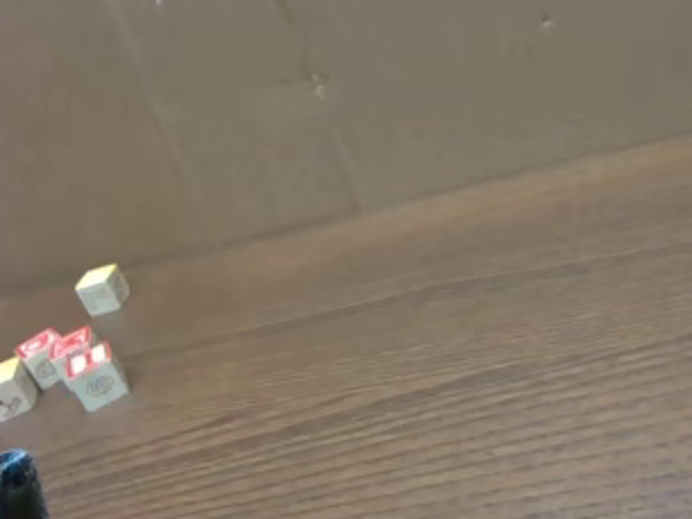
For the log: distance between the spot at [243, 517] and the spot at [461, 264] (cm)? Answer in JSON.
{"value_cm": 23}
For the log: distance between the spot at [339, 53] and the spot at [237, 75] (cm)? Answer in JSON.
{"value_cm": 9}
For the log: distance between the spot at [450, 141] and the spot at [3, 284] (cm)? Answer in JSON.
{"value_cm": 50}
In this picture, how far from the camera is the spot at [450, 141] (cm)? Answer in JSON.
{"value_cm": 61}
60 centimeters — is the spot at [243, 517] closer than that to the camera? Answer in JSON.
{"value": true}
